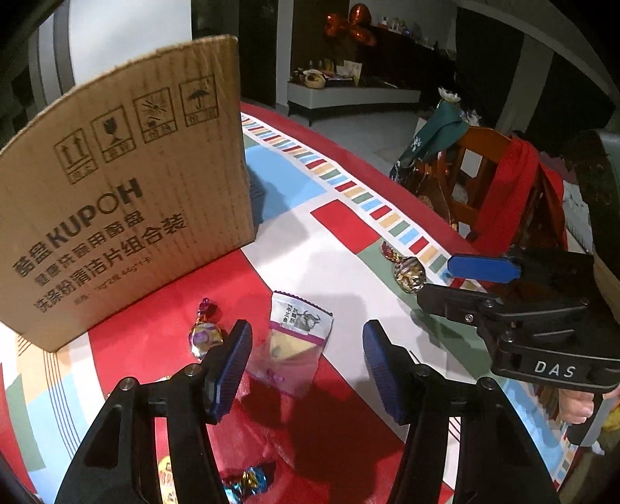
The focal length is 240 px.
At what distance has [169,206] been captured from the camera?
0.11 meters

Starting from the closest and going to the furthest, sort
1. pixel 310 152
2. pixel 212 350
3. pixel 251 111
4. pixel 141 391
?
pixel 141 391 < pixel 212 350 < pixel 310 152 < pixel 251 111

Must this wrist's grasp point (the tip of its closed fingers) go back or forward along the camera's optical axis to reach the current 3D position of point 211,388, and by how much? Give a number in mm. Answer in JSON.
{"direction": "back", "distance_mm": 62}

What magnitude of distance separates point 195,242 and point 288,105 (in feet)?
8.22

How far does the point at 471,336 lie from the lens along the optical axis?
5.90 inches

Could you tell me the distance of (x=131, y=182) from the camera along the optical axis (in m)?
0.09

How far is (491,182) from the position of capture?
35.0 cm

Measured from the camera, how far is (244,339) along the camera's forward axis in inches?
4.15

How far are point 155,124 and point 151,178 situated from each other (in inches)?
1.14

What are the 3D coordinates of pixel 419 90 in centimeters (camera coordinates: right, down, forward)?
(155.0, -239.7, 238.4)

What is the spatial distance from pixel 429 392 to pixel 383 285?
115mm

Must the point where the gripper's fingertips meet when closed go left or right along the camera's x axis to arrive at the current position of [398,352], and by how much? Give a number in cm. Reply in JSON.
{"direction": "right", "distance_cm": 3.7}

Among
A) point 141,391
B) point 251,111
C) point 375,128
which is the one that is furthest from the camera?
point 375,128

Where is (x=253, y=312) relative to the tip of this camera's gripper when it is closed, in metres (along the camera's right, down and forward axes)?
(-0.036, -0.002, 0.025)

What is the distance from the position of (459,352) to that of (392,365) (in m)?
0.11

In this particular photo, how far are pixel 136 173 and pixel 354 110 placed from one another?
282.2cm

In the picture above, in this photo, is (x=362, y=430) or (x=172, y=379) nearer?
(x=172, y=379)

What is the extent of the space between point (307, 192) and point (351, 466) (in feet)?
0.76

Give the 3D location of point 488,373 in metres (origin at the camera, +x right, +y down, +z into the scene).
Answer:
(0.142, 0.086, 0.131)

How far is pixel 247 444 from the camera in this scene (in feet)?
0.35

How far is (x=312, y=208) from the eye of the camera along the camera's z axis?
217 millimetres

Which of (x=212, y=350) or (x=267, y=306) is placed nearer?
(x=212, y=350)

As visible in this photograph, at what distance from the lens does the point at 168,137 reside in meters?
0.09

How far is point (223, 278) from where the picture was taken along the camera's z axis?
16.9 cm

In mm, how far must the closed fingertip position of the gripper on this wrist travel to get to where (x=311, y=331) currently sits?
13

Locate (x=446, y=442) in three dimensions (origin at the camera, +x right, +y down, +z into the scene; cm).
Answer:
(3.8, 4.8, 4.2)

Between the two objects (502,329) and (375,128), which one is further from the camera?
(375,128)
